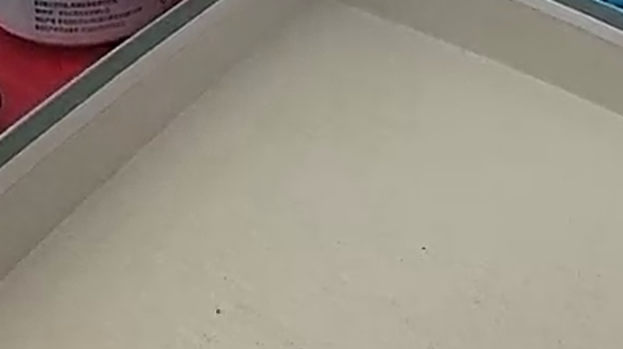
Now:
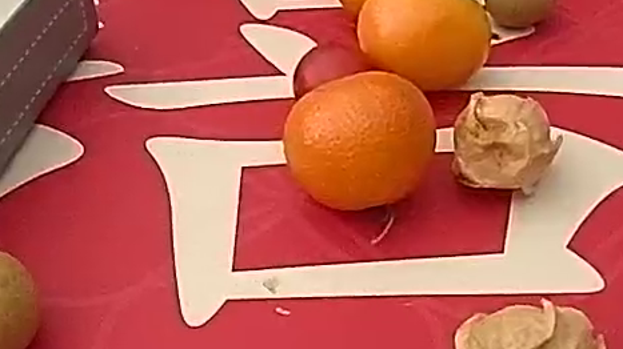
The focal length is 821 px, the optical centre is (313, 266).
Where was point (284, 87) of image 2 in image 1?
out of view
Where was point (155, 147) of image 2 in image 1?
out of view
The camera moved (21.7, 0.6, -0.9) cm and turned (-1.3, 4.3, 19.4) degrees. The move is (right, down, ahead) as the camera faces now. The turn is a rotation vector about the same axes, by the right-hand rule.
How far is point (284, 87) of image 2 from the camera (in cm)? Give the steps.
In image 1: out of view, so can't triangulate
Depth ≈ 23.9 cm
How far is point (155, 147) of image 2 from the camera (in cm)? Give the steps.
In image 1: out of view, so can't triangulate
Depth ≈ 22.1 cm
